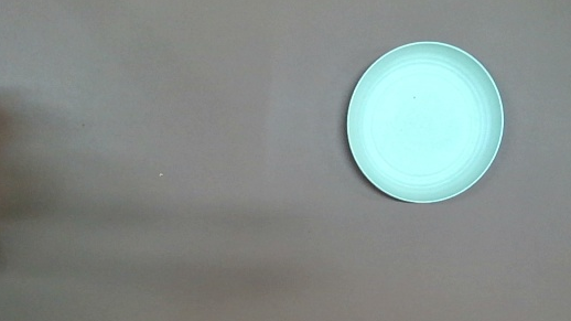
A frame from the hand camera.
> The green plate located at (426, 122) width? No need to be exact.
Looks like 23 centimeters.
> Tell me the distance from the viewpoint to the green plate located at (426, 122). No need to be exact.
It's roughly 62 centimeters from the lens.
